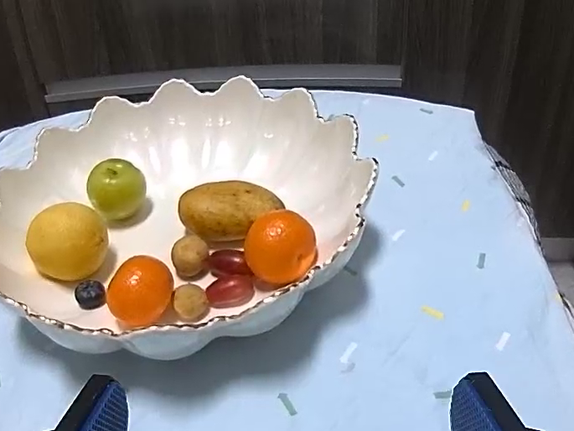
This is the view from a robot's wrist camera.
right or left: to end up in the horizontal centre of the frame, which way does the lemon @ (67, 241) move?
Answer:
right
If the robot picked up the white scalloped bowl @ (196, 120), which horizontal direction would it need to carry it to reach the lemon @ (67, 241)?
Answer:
left
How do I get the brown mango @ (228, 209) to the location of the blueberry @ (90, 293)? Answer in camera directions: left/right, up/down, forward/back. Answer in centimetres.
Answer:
left: 9.2 centimetres; down: 5.6 centimetres; back: 2.4 centimetres
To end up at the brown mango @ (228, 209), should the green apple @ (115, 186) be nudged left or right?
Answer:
right
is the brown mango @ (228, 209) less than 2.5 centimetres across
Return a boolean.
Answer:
false
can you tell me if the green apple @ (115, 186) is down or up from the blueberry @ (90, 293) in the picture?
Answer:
up
